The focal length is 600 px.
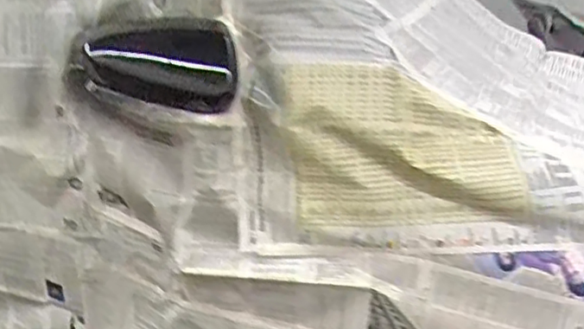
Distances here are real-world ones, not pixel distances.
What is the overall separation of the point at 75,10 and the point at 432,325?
77.8cm

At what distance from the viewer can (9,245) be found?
118.9cm

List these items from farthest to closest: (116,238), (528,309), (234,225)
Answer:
1. (116,238)
2. (234,225)
3. (528,309)

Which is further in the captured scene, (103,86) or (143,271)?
(143,271)

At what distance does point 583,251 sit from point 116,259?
770 mm

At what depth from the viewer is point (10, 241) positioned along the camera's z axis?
1.184 m

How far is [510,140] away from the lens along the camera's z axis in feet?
2.938

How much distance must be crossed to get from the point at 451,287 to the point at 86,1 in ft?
2.459

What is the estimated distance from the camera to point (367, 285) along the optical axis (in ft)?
3.048

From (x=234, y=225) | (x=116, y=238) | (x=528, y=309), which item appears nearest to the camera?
(x=528, y=309)

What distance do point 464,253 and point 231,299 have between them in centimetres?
39.0

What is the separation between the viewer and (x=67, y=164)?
3.412 ft

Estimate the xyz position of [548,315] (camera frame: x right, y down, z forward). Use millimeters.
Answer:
(365, 215, 853)

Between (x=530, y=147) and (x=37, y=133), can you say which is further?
(x=37, y=133)

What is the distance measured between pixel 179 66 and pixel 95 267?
1.437 ft

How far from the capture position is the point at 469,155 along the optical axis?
86.8 centimetres

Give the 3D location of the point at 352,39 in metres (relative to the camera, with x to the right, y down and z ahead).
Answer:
(0.094, -0.196, 0.946)

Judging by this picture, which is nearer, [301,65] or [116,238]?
[301,65]

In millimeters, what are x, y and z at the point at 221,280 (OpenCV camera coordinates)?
(-117, 194, 1001)

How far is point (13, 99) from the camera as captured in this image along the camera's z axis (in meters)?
1.091

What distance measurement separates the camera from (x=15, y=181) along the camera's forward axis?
111.8cm

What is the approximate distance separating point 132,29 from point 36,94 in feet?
0.771

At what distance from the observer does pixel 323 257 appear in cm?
94.5
